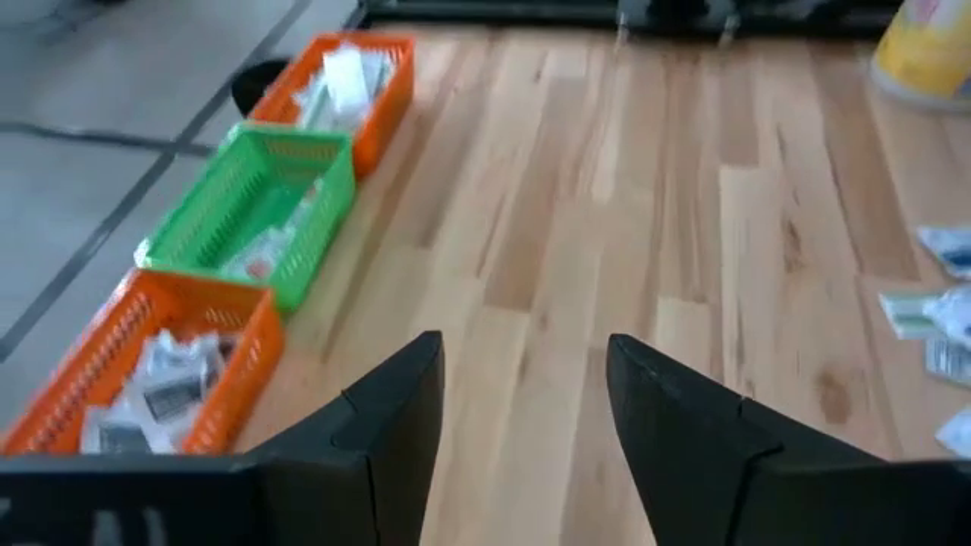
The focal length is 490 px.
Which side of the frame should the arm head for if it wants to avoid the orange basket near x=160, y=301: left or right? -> right
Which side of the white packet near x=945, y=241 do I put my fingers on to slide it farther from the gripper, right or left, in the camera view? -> left
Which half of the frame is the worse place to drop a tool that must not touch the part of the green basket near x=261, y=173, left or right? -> left
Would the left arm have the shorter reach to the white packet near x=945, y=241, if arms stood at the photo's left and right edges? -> no
